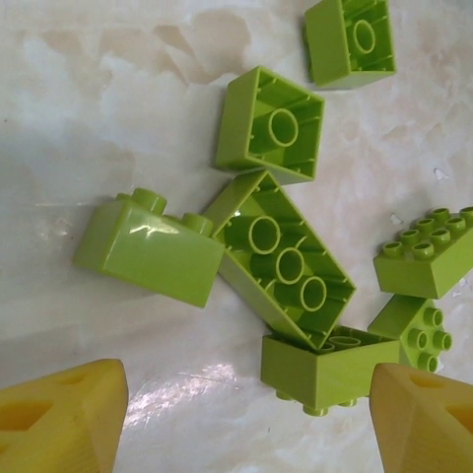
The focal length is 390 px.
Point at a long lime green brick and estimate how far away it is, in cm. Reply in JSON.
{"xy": [279, 266], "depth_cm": 14.5}
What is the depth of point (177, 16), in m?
0.135
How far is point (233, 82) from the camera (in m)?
0.138
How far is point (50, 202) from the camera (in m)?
0.114
